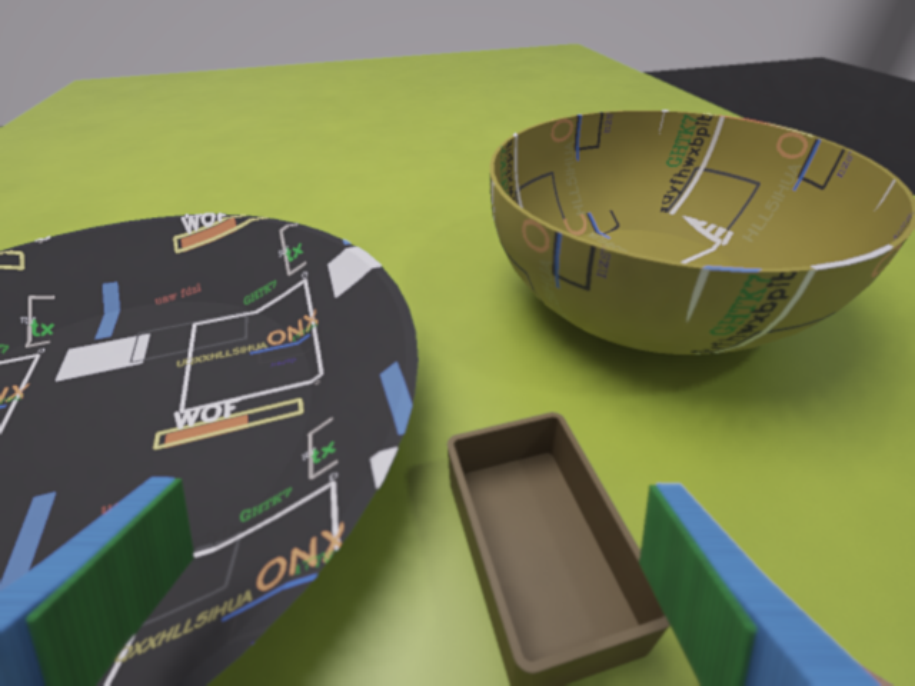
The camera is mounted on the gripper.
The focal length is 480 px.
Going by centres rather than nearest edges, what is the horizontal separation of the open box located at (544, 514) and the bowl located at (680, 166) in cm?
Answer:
16.1
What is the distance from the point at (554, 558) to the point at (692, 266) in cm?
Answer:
10.3
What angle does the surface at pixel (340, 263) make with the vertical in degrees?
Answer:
55
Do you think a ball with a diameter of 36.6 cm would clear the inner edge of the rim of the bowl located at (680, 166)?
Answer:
No.
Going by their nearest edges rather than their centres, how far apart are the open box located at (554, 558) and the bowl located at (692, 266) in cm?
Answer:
4.4
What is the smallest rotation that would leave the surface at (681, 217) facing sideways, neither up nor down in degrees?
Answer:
45
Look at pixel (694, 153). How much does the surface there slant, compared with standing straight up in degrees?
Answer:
12
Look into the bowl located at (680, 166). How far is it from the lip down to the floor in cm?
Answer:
6.1
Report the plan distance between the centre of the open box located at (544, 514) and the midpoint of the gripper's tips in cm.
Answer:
3.8
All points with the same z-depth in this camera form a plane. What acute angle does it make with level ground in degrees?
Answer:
49
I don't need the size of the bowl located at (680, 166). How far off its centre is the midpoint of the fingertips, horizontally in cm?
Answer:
19.4
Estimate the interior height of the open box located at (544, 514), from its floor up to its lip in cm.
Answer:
2.2
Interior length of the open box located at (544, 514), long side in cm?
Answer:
6.7
